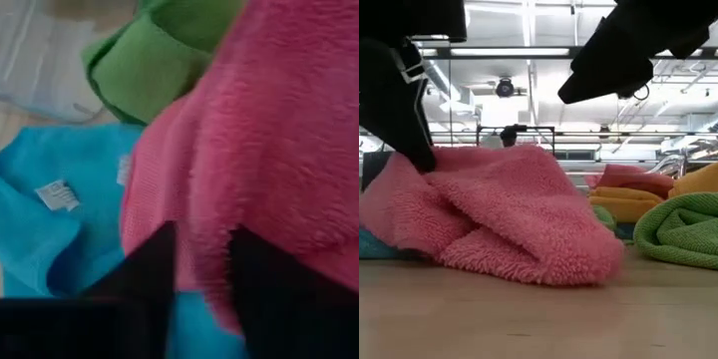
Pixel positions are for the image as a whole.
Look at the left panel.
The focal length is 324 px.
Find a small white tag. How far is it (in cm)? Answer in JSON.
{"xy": [55, 196], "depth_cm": 21.5}
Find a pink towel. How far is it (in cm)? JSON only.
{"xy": [332, 150], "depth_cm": 10.3}
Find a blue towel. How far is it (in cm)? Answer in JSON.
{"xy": [44, 229], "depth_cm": 20.9}
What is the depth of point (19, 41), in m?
0.278
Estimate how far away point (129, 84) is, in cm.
15.1
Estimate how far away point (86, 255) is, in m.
0.210
